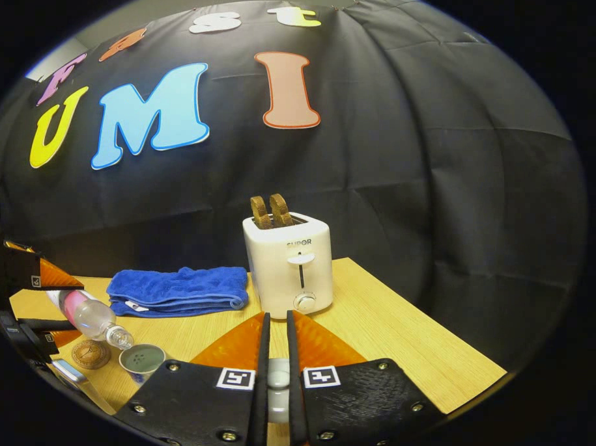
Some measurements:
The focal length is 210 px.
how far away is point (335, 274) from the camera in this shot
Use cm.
46.8
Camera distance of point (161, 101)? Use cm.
35.8
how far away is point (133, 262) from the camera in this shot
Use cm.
42.1
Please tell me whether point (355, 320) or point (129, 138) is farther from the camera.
point (129, 138)
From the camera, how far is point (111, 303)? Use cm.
29.2
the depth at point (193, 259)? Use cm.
47.1
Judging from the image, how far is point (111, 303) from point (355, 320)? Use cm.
51.1
